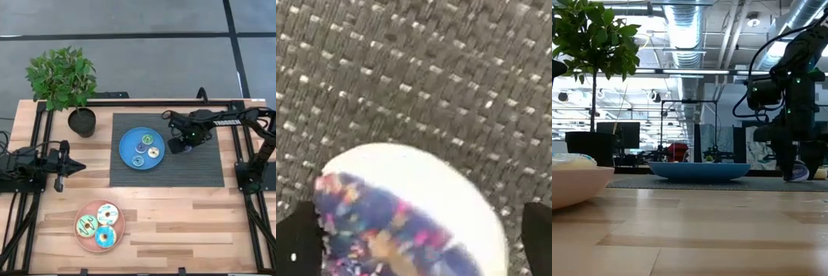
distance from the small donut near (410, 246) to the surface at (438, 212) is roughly 0.01 m
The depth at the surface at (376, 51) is 0.10 m.
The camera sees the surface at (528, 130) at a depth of 0.11 m.
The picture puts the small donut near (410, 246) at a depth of 0.09 m.
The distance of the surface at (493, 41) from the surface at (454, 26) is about 0.01 m.
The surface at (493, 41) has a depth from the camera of 0.10 m.
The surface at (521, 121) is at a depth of 0.11 m.
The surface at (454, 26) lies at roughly 0.10 m from the camera.
